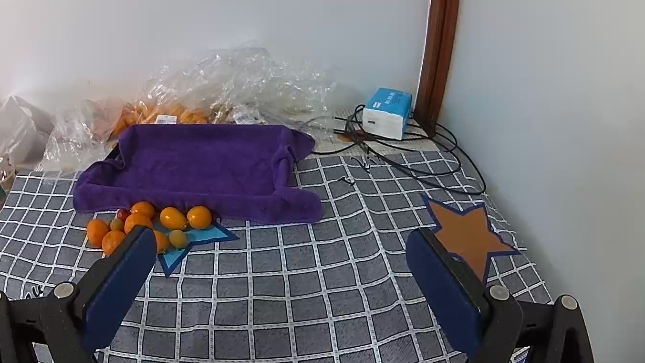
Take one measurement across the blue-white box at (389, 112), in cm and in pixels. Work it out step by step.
True size ≈ 9.2 cm
Opposite edges: (365, 106), (408, 118)
Size in the image = √((408 − 365)² + (118 − 106)²) = 45 px
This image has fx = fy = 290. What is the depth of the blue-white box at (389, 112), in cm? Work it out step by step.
Distance = focal length × true size / size in the image = 290 × 9.2 / 45 = 59.3 cm
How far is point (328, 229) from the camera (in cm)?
38.9
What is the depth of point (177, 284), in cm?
30.9
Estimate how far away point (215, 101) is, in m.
0.640
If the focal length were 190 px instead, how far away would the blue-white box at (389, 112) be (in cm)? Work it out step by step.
Distance = focal length × true size / size in the image = 190 × 9.2 / 45 = 38.8 cm
